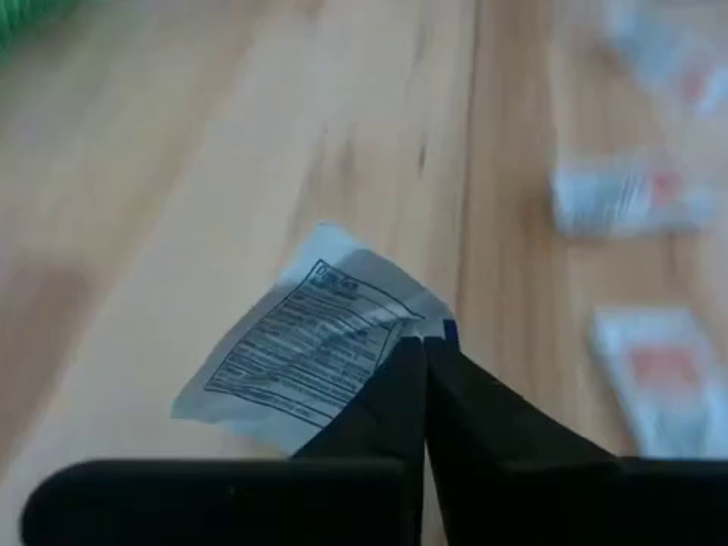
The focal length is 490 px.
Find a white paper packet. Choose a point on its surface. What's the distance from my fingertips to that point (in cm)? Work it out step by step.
Where the fingertips would meet: at (424, 363), depth ≈ 11.0 cm
White paper packet: at (290, 364), depth ≈ 11.5 cm
Ahead = object depth − fingertip depth = 11.5 − 11.0 = 0.5 cm
Right of the fingertips ≈ -3.1 cm
Down from the fingertips ≈ 0.1 cm
Total distance = √(ahead² + right² + down²) = √(0.5² + (-3.1)² + 0.1²) = 3.1 cm
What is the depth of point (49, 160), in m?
0.17
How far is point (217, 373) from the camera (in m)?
0.12
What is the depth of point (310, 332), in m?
0.12
